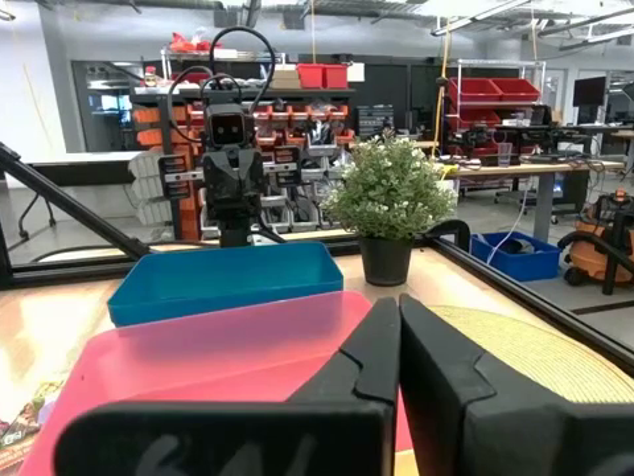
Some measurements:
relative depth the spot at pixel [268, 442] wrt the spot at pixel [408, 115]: -4.2 metres.
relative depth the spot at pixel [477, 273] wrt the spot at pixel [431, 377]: 0.6 metres.
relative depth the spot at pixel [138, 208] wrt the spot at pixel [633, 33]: -1.7 metres.
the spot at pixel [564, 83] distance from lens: 4.5 metres.
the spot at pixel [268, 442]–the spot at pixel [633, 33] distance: 5.9 metres.
